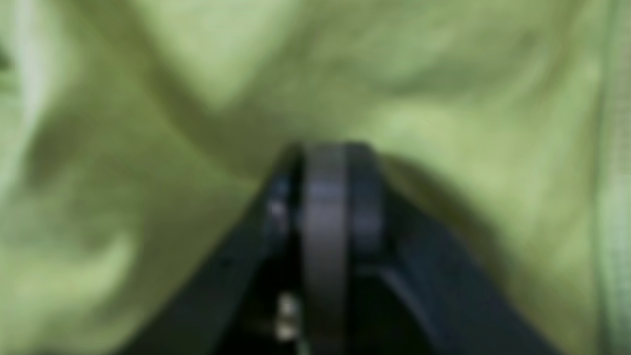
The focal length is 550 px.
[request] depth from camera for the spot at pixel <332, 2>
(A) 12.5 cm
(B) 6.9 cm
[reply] (A) 12.5 cm
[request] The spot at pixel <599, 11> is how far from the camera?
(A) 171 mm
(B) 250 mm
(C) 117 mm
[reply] (C) 117 mm
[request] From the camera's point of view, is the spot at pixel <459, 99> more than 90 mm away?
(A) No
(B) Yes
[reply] (B) Yes
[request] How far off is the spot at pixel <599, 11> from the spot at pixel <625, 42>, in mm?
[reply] 11 mm
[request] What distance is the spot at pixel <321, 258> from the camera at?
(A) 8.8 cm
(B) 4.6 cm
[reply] (A) 8.8 cm
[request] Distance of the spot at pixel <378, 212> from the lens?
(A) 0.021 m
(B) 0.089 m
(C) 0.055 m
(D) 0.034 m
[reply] (B) 0.089 m
